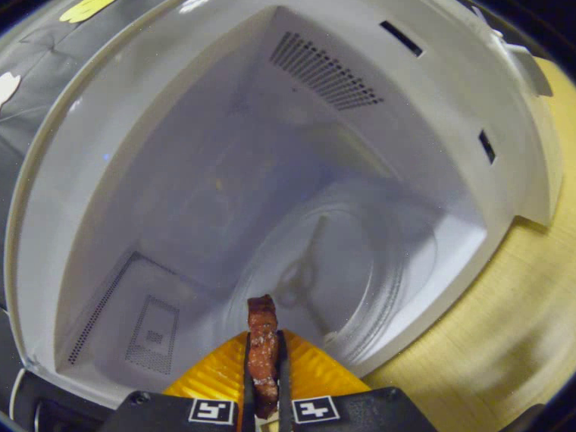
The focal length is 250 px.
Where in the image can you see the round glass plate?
(351,278)

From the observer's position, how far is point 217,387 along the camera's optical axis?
6.7 centimetres

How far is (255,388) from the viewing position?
73mm

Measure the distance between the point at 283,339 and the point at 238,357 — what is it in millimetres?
28

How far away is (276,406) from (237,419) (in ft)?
0.093

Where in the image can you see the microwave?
[192,111]

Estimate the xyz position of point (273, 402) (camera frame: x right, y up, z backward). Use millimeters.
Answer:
(-2, -84, -70)

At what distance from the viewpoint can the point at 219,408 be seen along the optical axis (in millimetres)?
52

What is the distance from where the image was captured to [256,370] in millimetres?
80

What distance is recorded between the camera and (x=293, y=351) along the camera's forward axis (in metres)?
0.101

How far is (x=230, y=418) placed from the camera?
0.047m

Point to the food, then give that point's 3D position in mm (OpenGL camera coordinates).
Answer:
(264, 342), at (-9, -66, -98)

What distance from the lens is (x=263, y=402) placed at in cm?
7.0

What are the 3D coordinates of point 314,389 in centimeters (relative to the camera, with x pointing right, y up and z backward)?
(1.3, -7.4, -7.1)

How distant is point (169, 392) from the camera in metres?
0.060
